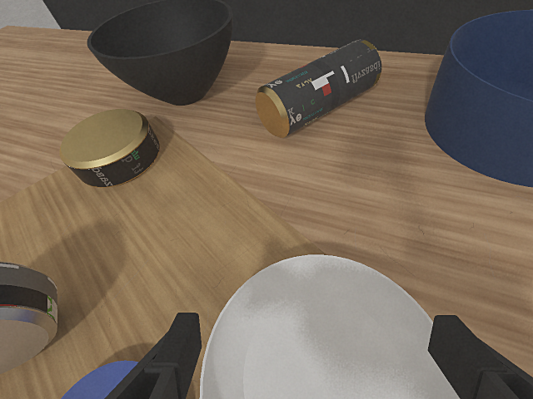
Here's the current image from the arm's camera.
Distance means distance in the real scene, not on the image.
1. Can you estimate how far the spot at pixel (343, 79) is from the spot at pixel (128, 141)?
~8 inches.
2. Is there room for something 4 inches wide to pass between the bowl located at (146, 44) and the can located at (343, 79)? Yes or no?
No.
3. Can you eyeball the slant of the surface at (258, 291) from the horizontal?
~47°.
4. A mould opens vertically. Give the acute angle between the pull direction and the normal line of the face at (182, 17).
~71°.
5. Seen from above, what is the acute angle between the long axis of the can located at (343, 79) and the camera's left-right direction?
~36°.
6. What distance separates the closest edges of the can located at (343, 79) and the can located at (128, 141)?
~4 inches.
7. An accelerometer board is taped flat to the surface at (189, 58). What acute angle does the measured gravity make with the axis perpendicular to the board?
~77°.
